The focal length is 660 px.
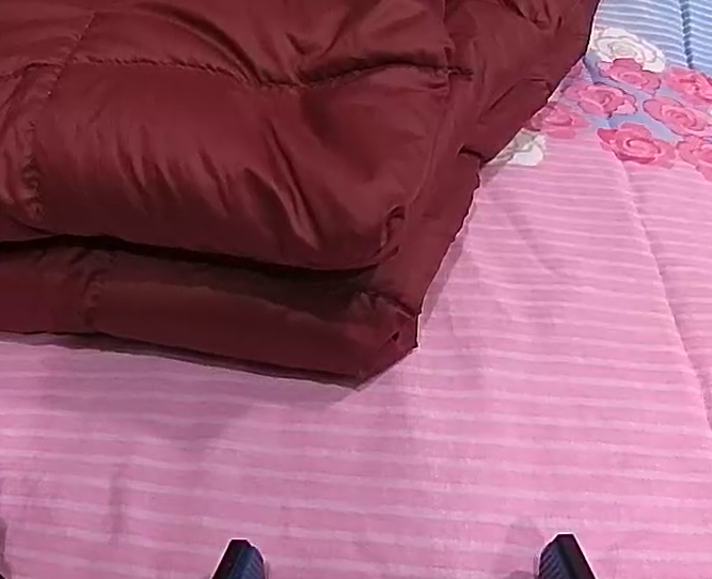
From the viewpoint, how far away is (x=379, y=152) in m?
0.14

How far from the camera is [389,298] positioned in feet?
0.50

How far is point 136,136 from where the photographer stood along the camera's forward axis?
13.9 cm

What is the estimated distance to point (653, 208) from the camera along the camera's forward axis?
20.4cm

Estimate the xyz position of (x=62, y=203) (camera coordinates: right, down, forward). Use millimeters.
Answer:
(-69, -22, 143)

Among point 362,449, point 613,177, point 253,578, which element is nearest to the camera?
point 253,578

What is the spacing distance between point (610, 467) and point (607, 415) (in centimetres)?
1.5

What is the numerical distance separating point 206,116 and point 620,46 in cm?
22.1

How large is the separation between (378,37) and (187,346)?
0.298 feet

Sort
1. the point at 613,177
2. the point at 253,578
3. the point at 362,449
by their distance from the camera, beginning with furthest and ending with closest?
the point at 613,177, the point at 362,449, the point at 253,578

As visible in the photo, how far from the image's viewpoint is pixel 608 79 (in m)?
0.26

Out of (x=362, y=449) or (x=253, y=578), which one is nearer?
(x=253, y=578)

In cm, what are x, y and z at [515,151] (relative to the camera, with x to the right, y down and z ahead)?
(5.5, -5.0, 22.3)

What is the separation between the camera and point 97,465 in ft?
0.49

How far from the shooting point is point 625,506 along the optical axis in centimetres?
13.0

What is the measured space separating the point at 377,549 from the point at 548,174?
141 millimetres

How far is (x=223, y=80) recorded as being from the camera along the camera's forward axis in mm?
151

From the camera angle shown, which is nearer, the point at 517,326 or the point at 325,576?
the point at 325,576

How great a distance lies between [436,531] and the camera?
0.13 m

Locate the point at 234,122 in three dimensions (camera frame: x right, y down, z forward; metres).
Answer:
(-0.027, -0.037, 0.139)

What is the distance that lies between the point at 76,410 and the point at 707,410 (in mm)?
164

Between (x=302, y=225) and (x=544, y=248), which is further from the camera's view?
(x=544, y=248)

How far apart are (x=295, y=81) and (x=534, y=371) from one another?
9.3cm
